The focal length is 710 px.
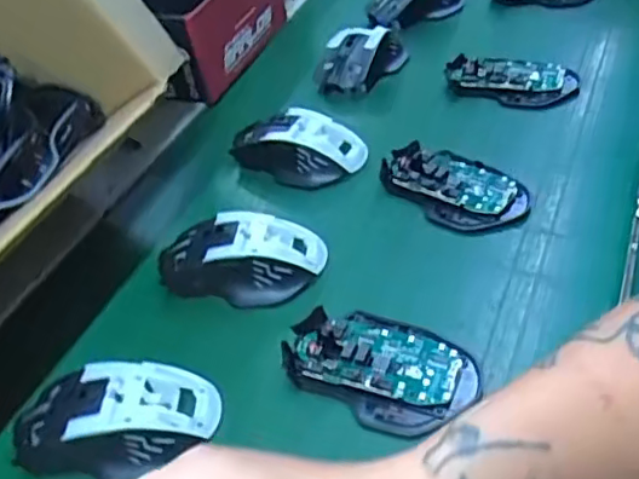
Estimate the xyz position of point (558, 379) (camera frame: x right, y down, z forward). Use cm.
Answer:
(10.2, 6.0, 29.9)

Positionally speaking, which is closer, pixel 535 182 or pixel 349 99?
pixel 535 182

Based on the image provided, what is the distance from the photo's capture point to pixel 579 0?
0.763 meters

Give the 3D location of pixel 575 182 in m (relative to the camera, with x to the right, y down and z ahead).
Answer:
(0.196, -0.044, 0.538)

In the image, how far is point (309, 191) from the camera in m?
0.570

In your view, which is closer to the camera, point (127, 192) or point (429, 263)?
point (429, 263)

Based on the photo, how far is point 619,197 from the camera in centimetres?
52.1

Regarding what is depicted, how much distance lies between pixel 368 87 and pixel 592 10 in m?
0.347

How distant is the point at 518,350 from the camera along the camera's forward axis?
0.421 m

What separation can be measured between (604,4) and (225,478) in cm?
78.6

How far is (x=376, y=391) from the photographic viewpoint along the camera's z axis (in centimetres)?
40.7

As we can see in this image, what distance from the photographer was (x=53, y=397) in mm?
422

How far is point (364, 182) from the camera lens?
1.829 feet

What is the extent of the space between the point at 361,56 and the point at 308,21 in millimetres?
216

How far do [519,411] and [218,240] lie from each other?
10.22 inches

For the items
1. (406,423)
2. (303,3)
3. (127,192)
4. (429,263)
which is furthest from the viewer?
(303,3)

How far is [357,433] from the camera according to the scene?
40.3cm

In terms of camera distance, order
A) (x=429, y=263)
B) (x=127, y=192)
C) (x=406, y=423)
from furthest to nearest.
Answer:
(x=127, y=192)
(x=429, y=263)
(x=406, y=423)

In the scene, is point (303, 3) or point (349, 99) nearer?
point (349, 99)

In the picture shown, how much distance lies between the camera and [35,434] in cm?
40.4

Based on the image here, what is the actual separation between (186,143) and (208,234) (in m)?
0.175

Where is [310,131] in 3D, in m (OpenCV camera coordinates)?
(-0.007, -0.088, 0.578)

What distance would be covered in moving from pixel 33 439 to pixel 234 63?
436 millimetres
